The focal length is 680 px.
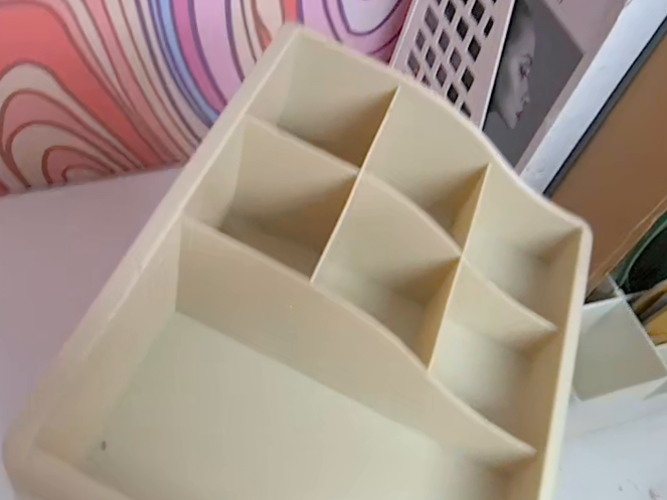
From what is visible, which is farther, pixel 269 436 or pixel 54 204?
pixel 54 204

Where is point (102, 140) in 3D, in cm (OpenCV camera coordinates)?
(-20.3, -8.9, 57.2)

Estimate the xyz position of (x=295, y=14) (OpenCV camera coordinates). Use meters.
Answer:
(-0.035, -0.185, 0.579)

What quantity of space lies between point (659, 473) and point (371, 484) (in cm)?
42.1

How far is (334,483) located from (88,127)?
1.392 feet

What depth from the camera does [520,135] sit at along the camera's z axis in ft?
1.610

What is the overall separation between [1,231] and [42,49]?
0.453 ft

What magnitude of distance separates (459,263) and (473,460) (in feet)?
0.221

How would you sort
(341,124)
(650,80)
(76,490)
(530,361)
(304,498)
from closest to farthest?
(76,490)
(304,498)
(530,361)
(341,124)
(650,80)

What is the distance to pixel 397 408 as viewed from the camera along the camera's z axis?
0.798ft

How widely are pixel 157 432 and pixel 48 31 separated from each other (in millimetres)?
365

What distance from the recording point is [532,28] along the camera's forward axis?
0.467 meters

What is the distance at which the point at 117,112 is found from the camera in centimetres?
56.0

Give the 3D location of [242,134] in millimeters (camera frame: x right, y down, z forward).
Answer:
(-36, -41, 260)

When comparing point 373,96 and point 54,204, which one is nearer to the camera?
point 373,96

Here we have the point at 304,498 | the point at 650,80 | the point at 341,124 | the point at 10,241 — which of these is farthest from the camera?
the point at 10,241

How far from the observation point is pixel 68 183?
23.07 inches

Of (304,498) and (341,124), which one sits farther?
(341,124)

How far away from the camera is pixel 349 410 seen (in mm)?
246

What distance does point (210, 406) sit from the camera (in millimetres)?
233

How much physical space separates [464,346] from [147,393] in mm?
124

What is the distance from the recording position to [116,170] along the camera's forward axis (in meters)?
0.601

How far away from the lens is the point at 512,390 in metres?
0.267
